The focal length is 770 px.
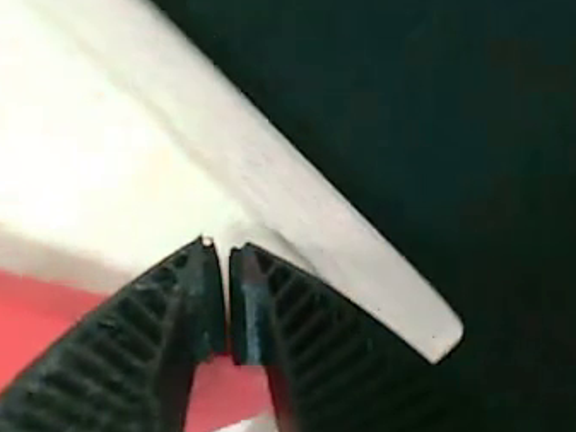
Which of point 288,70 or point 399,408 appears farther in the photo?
point 288,70

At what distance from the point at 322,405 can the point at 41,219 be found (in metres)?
0.06

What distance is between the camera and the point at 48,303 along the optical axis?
0.13m

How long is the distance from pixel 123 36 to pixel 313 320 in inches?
2.06

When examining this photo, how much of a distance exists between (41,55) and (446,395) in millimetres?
80

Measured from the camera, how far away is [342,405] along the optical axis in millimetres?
96

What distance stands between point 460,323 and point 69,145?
7.3 centimetres

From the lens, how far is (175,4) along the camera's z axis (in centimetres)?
11.9

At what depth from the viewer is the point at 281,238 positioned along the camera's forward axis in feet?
0.44

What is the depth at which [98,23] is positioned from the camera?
0.12 m

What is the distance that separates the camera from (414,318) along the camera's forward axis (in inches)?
5.33

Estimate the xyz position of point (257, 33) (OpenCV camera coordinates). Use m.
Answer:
(-0.005, -0.029, 0.121)

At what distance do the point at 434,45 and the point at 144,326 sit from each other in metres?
0.06

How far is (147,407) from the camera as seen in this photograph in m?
0.10

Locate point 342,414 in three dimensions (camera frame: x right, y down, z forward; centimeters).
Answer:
(0.7, 2.4, 9.4)

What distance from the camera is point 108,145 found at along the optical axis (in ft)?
0.42

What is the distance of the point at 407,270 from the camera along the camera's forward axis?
13.3cm

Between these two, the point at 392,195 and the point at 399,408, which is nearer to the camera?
the point at 399,408

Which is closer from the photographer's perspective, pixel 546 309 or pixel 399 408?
pixel 399 408

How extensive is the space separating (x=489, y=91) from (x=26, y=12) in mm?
75

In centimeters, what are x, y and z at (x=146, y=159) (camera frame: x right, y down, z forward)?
(-2.4, -0.9, 12.9)
